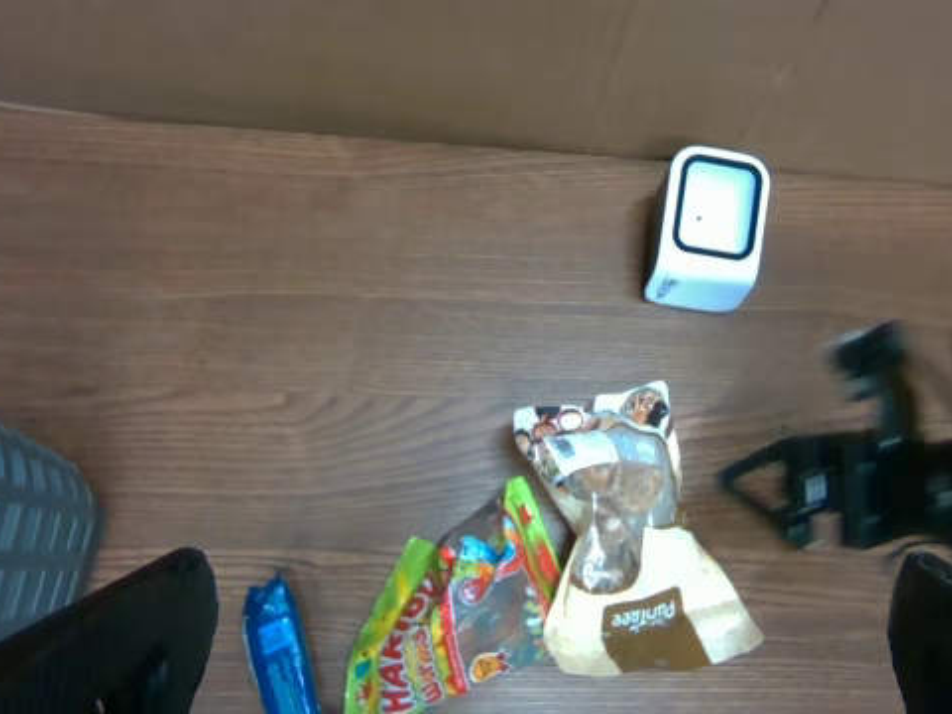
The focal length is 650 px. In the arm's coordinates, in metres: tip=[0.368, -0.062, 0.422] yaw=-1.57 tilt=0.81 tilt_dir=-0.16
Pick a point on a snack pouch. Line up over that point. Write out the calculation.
Snack pouch: pixel (453, 631)
Going straight down, the gripper lands at: (453, 588)
Gap right in the picture ≈ 0.002 m
Gap up in the picture ≈ -0.029 m
Picture right, in the arm's axes = (cos(yaw), sin(yaw)) = (cos(-1.57), sin(-1.57)) = (0.001, -1.000)
Picture up, in the arm's axes = (-sin(yaw), cos(yaw)) = (1.000, 0.001)
Move = gap right × picture right + gap up × picture up = 0.002 × (0.001, -1.000) + (-0.029) × (1.000, 0.001) = (-0.029, -0.002) m
New position = tip + move = (0.368, -0.062) + (-0.029, -0.002) = (0.339, -0.064) m
Length of the move = √((-0.029)² + (-0.002)²) = 0.029 m
Already lined up (within 0.02 m)? 0.029 ≥ 0.02, so no
